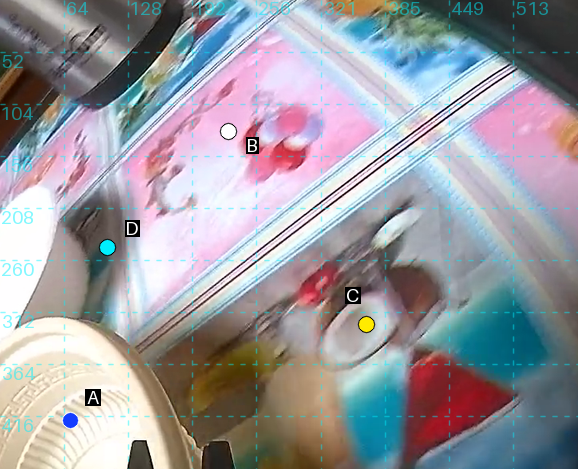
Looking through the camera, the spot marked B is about 9 inches away.
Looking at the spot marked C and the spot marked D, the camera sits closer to the spot marked C.
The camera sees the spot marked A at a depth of 7 inches.
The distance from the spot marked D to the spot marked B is 4 inches.
